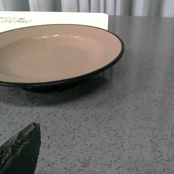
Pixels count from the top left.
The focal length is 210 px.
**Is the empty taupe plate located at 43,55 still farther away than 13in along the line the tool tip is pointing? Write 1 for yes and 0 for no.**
0

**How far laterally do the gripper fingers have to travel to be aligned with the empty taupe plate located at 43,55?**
Left by 108mm

